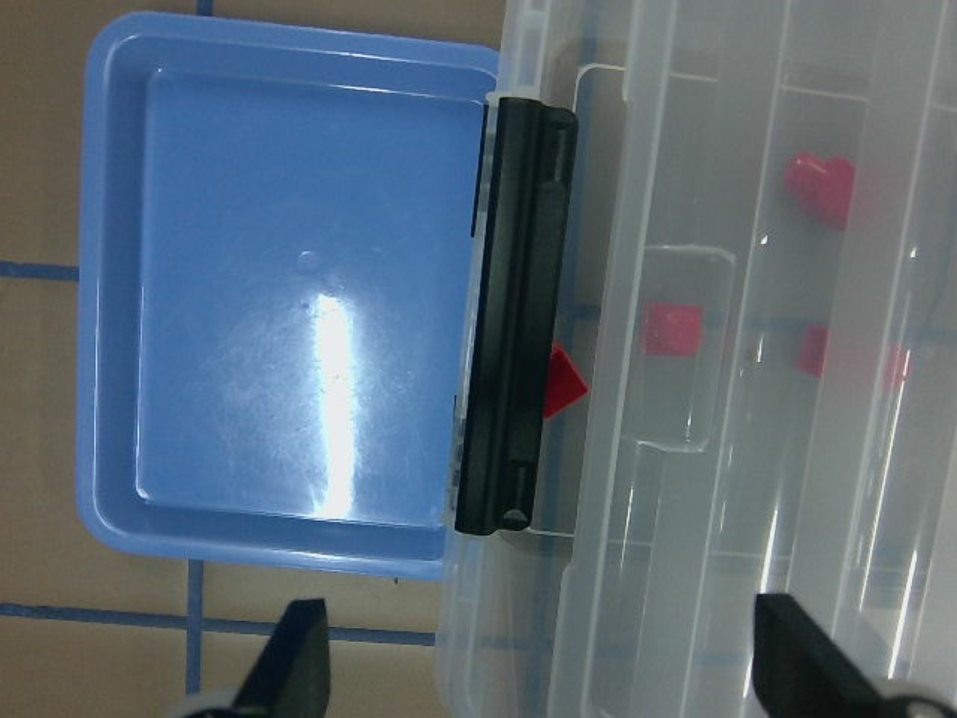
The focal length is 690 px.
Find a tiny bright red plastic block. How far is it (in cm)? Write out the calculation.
Location: (820, 186)
Edge pixels: (783, 182), (849, 194)
Apparent size = sqrt((849 - 783)**2 + (194 - 182)**2) = 67 px
Actual size ~ 4.1 cm
Depth = focal length * actual size / apparent size = 690 * 4.1 / 67 = 42.2 cm
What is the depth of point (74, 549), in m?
0.475
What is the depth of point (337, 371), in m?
0.458
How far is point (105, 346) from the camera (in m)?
0.435
